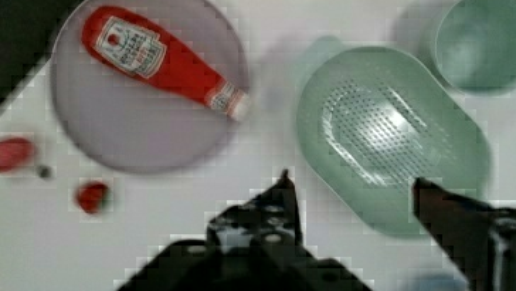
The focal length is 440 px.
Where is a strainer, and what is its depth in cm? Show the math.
Location: (386, 131)
Endpoints: (335, 190), (444, 91)
Size in the image = sqrt((444 - 335)^2 + (190 - 91)^2) = 147 px
Actual size ≈ 17.5 cm
Depth = focal length * actual size / size in the image = 440 * 17.5 / 147 = 52.4 cm
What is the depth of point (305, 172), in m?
0.57
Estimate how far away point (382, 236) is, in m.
0.57
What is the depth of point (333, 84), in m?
0.53
